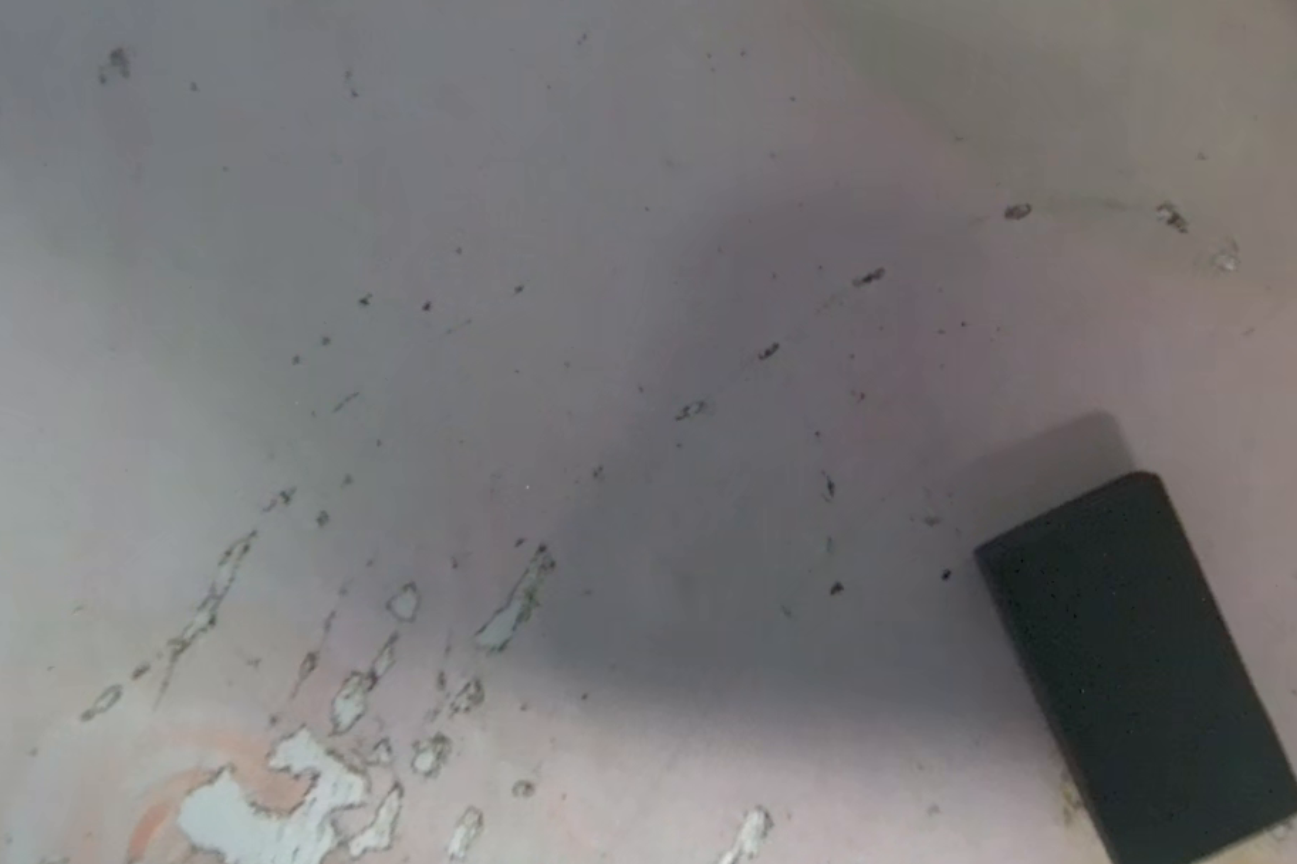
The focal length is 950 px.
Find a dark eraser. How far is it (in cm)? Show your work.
Pixel: (1118, 631)
Edge pixels: (1049, 719), (1230, 637)
Size in the image = √((1230 − 1049)² + (719 − 637)²) = 199 px
Actual size ≈ 2.5 cm
Depth = focal length × actual size / size in the image = 950 × 2.5 / 199 = 11.9 cm
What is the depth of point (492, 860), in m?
0.136
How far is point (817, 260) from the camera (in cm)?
13.6
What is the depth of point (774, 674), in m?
0.134
